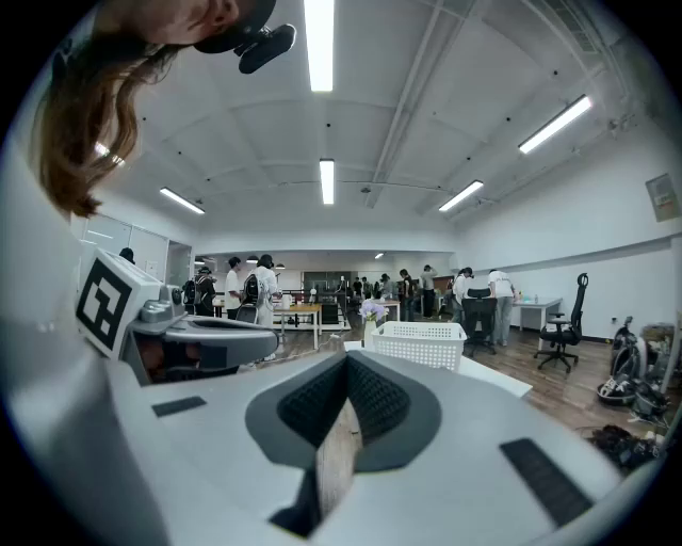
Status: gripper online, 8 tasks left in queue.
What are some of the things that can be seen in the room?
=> People, tables, office chairs, a white basket, purple flowers and ceiling lights
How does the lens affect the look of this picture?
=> It gives a very wide, fisheye view with curved lines and dark corners.
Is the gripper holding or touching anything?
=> There is a light brown, wood-like piece between the gripper's jaws, though it isn't clear whether it is being gripped.
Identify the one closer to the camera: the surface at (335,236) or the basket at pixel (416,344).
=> The basket at pixel (416,344).
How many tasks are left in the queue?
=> 8 tasks
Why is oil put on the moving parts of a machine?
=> Oil reduces friction, so the parts move smoothly and wear out more slowly.
